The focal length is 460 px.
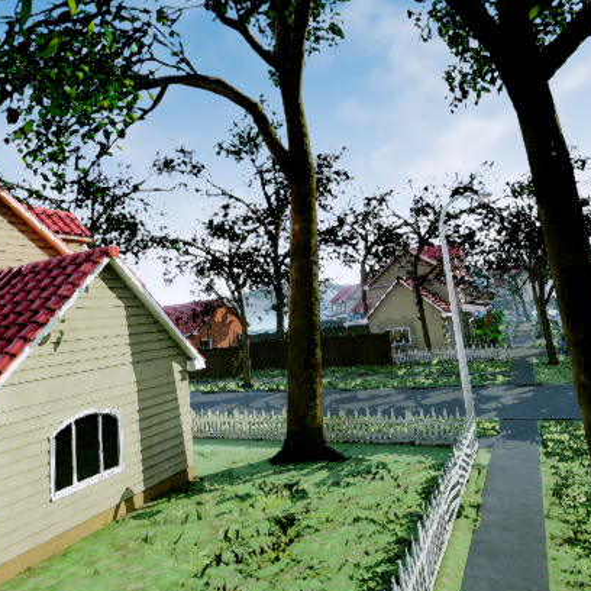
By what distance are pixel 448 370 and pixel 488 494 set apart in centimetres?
2000

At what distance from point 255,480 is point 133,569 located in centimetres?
468

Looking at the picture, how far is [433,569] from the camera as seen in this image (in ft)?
27.3

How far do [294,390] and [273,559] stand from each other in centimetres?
624

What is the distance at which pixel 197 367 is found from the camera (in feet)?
47.6

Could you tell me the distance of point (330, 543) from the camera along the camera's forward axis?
9.66 meters

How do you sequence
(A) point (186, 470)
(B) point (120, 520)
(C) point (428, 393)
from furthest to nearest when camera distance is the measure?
(C) point (428, 393) → (A) point (186, 470) → (B) point (120, 520)

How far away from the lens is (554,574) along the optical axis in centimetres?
822

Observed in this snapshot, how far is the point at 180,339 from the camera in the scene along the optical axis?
14.0 meters

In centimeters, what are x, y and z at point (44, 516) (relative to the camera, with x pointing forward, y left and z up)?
(1008, 524, -451)

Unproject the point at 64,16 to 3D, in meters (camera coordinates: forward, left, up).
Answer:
(2.62, 1.42, 1.71)

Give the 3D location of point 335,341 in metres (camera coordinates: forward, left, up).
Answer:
(37.53, -3.09, -3.41)

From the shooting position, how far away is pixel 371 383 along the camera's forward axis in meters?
29.1

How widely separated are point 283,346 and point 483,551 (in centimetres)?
3079

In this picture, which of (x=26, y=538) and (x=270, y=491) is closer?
(x=26, y=538)

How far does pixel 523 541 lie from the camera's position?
30.5ft

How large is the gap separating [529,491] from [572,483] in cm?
125

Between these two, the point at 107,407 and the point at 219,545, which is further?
the point at 107,407

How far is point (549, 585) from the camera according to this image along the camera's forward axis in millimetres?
7923

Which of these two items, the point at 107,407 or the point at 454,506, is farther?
the point at 107,407

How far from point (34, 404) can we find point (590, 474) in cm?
1308

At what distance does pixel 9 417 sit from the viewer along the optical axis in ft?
31.2

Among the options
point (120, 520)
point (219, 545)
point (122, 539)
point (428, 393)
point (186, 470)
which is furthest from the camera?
point (428, 393)
